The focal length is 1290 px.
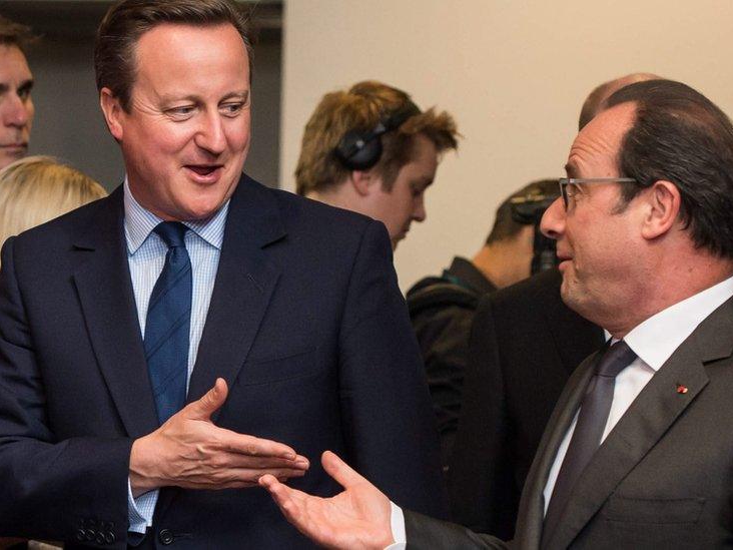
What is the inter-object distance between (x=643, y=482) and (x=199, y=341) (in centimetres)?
67

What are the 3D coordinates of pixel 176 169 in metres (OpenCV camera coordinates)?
(-0.27, -0.15, 1.88)

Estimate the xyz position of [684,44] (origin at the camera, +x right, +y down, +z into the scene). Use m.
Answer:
(1.10, -0.80, 4.45)

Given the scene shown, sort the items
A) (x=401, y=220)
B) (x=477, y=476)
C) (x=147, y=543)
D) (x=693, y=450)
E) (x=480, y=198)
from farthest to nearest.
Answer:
1. (x=480, y=198)
2. (x=401, y=220)
3. (x=477, y=476)
4. (x=147, y=543)
5. (x=693, y=450)

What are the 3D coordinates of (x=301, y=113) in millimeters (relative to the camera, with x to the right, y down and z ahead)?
(-240, -598, 4806)

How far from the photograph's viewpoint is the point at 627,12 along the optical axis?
4.50 meters

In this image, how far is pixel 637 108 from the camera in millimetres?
1750

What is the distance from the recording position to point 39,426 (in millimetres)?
1926

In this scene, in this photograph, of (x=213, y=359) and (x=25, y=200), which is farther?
(x=25, y=200)

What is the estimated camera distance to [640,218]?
170 centimetres

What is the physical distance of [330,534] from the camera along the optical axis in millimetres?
1619

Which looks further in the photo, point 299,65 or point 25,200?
point 299,65

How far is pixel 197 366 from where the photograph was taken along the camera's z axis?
6.05ft

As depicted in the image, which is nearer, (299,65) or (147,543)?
(147,543)

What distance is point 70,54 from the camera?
5368 millimetres

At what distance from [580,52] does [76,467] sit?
3.16 meters

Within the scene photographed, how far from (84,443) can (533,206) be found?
4.15 feet

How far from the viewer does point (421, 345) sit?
291 cm

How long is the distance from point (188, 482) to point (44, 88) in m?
3.93

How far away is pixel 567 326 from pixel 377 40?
8.60ft

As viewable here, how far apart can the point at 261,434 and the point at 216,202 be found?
0.34m

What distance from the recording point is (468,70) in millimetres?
4666

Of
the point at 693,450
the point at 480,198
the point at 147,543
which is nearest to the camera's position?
the point at 693,450
